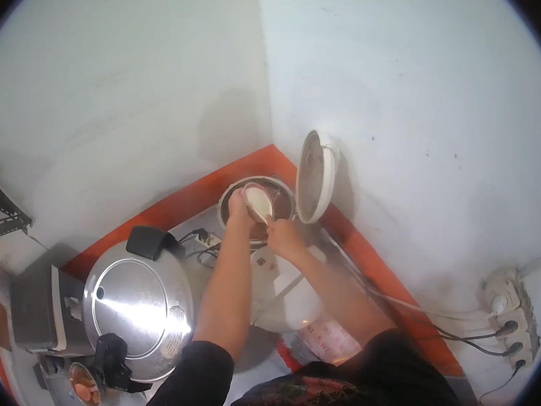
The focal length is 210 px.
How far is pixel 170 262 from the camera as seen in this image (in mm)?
416

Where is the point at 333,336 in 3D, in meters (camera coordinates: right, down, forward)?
(0.226, 0.471, 0.598)

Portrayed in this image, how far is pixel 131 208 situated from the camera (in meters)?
0.65

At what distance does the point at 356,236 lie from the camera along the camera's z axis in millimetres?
737

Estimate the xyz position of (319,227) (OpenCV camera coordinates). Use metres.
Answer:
(0.203, 0.103, 0.843)

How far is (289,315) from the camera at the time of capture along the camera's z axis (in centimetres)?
46.0

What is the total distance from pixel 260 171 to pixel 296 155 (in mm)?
259

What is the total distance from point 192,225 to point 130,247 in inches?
16.83

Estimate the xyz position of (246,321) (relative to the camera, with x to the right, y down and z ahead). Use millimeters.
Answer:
(-43, 222, 340)

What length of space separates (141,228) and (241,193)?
27.3 cm

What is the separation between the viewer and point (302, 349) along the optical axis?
0.57 meters

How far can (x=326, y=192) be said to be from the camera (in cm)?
43.8

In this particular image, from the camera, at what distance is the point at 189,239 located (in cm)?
84.3

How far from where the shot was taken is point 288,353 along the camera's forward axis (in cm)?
57.0

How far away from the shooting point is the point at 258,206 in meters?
0.54
